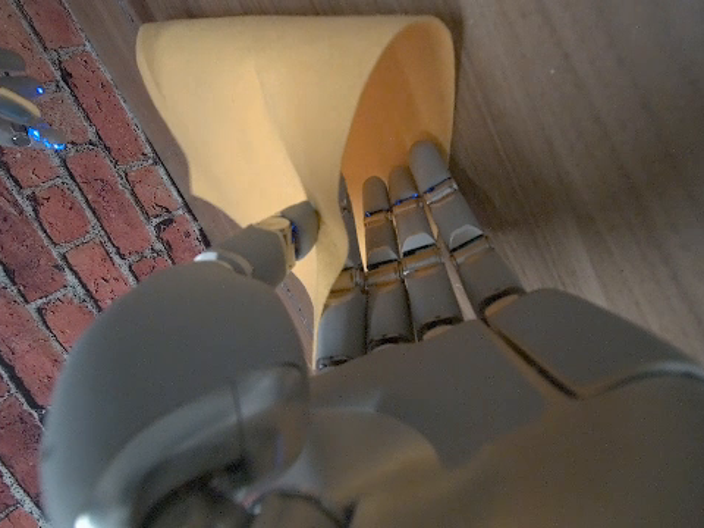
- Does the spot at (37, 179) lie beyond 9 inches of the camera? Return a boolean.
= true
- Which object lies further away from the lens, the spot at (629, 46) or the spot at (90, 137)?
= spot at (90, 137)
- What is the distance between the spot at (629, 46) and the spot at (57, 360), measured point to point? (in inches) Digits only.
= 28.4
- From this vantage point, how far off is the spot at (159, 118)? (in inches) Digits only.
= 19.4
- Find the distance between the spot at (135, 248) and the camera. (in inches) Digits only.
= 22.9
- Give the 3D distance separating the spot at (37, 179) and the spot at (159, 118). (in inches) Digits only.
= 9.2
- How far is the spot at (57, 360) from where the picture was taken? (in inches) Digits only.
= 20.2
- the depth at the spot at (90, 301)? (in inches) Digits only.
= 21.3
